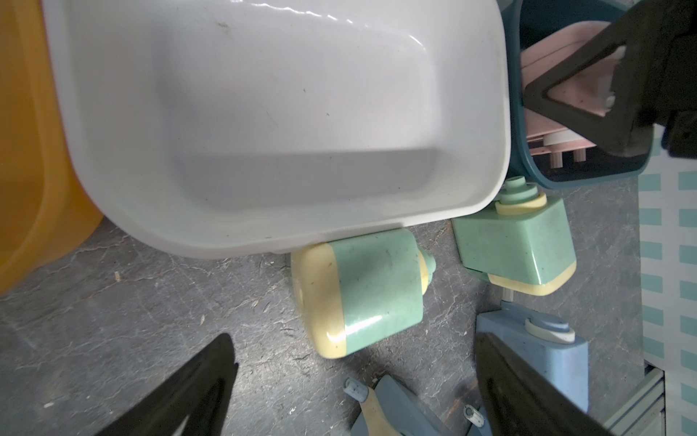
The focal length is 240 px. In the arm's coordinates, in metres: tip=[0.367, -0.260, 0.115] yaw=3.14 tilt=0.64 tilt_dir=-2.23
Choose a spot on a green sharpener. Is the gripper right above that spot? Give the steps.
Green sharpener: pixel (362, 291)
Where the gripper would land: (332, 327)
Error right in the image: about 0.014 m
Error up in the image: about 0.015 m
Image right, in the arm's axes = (cos(yaw), sin(yaw)) = (cos(3.14), sin(3.14)) = (-1.000, 0.002)
Image up, in the arm's axes = (-sin(yaw), cos(yaw)) = (-0.002, -1.000)
Move = error right * image right + error up * image up = 0.014 * (-1.000, 0.002) + 0.015 * (-0.002, -1.000) = (-0.014, -0.015) m
New position = tip + move = (0.367, -0.260) + (-0.014, -0.015) = (0.353, -0.275) m
Distance to move = sqrt((-0.014)^2 + (-0.015)^2) = 0.021 m
Lined up (within 0.02 m)? 0.021 >= 0.02, so no
